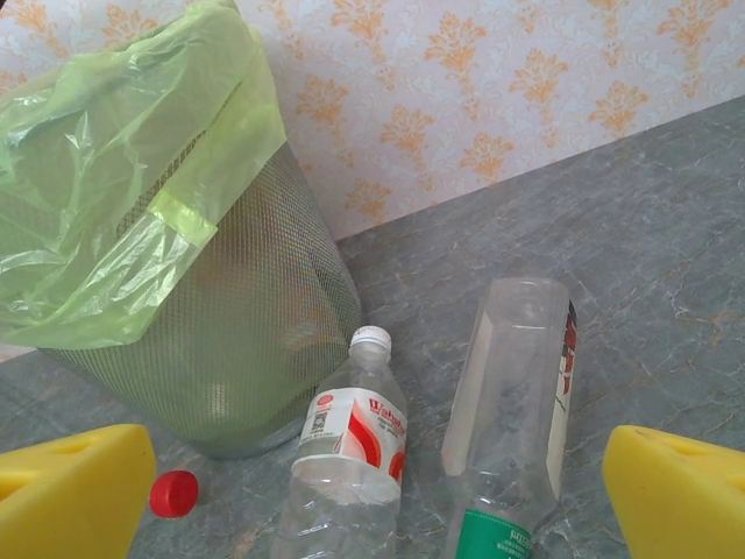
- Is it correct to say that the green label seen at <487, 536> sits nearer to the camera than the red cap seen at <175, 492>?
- yes
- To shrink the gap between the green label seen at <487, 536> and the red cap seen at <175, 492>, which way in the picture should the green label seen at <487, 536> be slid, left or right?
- left
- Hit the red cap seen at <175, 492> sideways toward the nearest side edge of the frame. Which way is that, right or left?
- left
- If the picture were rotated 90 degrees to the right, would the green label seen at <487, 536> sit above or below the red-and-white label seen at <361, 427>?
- below
